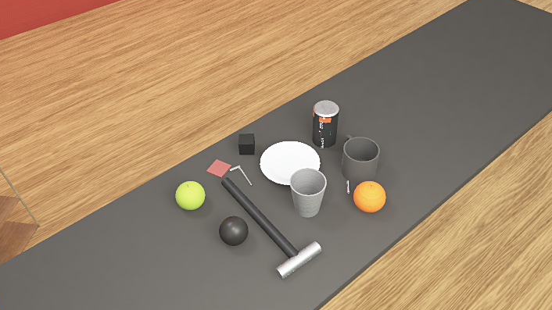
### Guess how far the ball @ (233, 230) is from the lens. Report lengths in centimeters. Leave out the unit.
99.8

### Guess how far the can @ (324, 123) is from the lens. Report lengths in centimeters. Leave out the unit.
118.0

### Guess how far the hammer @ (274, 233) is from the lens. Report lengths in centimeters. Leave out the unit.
103.3

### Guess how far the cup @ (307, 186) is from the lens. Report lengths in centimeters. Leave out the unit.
110.4

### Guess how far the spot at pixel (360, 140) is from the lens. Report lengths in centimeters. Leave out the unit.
116.6

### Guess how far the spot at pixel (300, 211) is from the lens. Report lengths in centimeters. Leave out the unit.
107.8

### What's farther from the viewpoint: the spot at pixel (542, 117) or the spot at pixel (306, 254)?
spot at pixel (542, 117)

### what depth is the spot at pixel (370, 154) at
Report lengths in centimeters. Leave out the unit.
118.4

